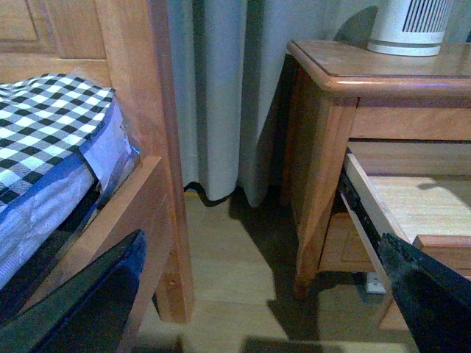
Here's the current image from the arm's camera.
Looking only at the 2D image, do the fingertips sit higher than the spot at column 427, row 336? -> Yes
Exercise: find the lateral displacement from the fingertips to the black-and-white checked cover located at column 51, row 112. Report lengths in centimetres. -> Left by 18.3 centimetres
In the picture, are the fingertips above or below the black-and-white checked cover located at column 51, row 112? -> Below
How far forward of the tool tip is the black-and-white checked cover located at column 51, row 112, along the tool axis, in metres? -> 0.196 metres
